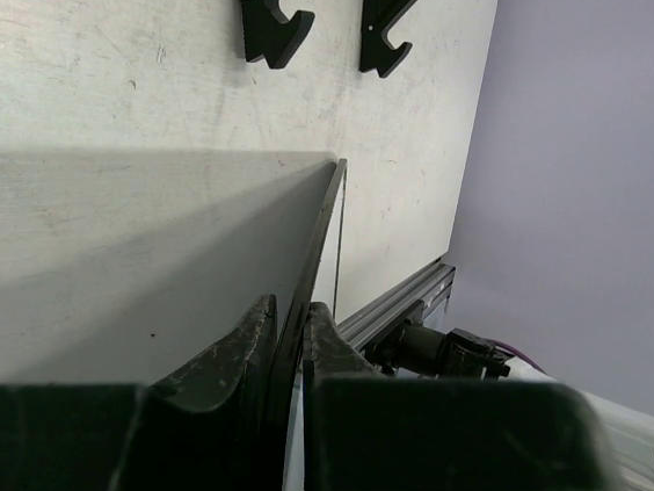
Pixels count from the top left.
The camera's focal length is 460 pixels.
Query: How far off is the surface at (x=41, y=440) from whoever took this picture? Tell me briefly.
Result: Roughly 0.031 meters from the viewpoint.
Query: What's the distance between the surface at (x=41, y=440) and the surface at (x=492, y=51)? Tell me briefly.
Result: About 0.853 meters apart.
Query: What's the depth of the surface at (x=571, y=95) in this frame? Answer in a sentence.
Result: I'd estimate 0.725 meters.
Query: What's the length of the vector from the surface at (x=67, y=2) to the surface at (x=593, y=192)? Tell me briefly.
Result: About 0.772 meters, straight-line.
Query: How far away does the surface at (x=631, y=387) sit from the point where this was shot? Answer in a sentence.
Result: It's 0.759 meters away.
